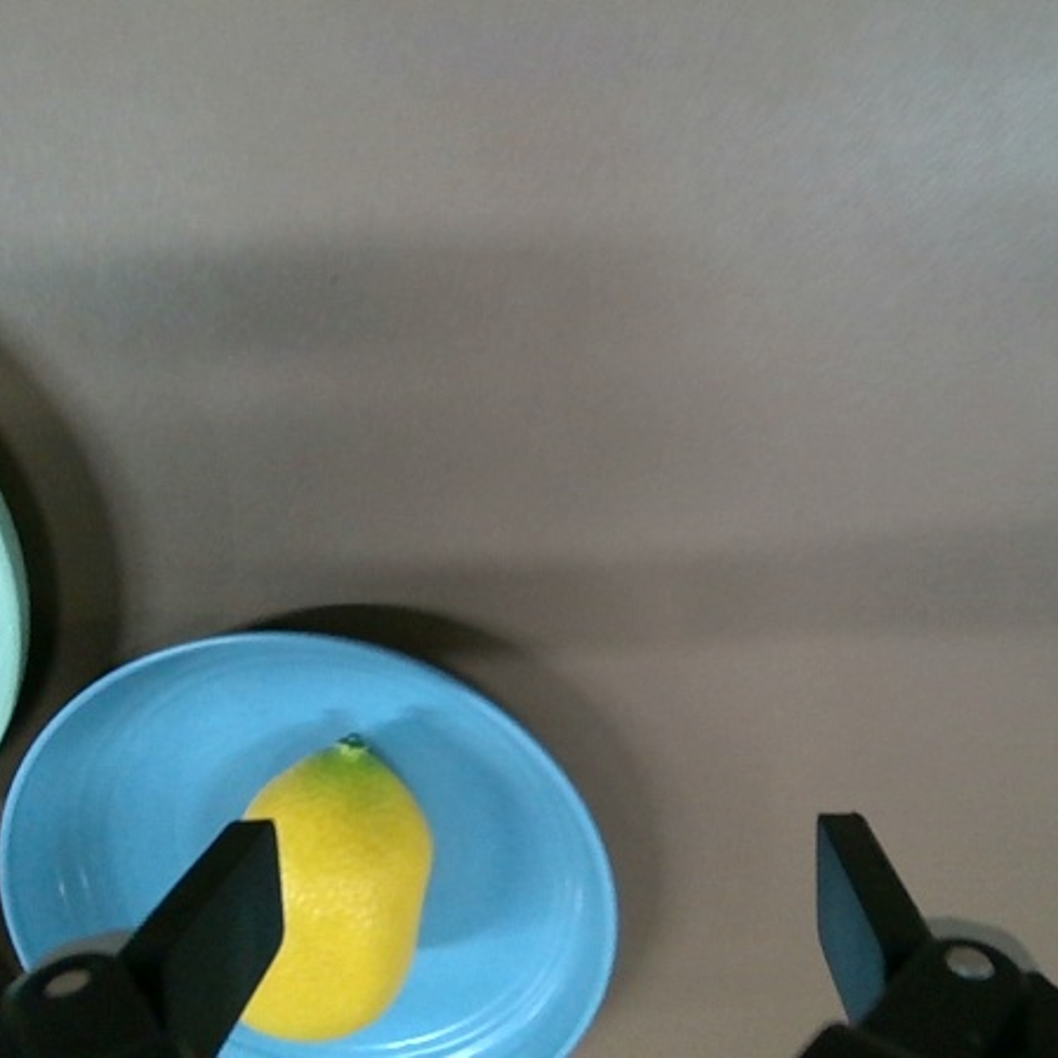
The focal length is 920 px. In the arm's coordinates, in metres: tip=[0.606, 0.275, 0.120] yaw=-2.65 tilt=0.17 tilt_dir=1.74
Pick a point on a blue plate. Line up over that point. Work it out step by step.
Blue plate: at (536, 896)
Going straight down, the gripper lands at: (593, 582)
Error right in the image: about -0.020 m
Error up in the image: about -0.106 m
Image right, in the arm's axes = (cos(yaw), sin(yaw)) = (cos(-2.65), sin(-2.65)) = (-0.882, -0.472)
Image up, in the arm's axes = (-sin(yaw), cos(yaw)) = (0.472, -0.882)
Move = error right * image right + error up * image up = -0.020 * (-0.882, -0.472) + (-0.106) * (0.472, -0.882) = (-0.032, 0.103) m
Target = tip + move = (0.606, 0.275) + (-0.032, 0.103) = (0.574, 0.378) m
Length of the move = sqrt((-0.032)^2 + 0.103^2) = 0.108 m
Already lined up (within 0.02 m)? 0.108 >= 0.02, so no
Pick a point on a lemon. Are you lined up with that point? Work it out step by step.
Lemon: at (338, 915)
Going straight down, the gripper lands at: (593, 582)
Error right in the image: about -0.067 m
Error up in the image: about -0.074 m
Image right, in the arm's axes = (cos(yaw), sin(yaw)) = (cos(-2.65), sin(-2.65)) = (-0.882, -0.472)
Image up, in the arm's axes = (-sin(yaw), cos(yaw)) = (0.472, -0.882)
Move = error right * image right + error up * image up = -0.067 * (-0.882, -0.472) + (-0.074) * (0.472, -0.882) = (0.024, 0.097) m
Target = tip + move = (0.606, 0.275) + (0.024, 0.097) = (0.630, 0.372) m
Length of the move = sqrt(0.024^2 + 0.097^2) = 0.100 m
Lined up (within 0.02 m)? 0.100 >= 0.02, so no
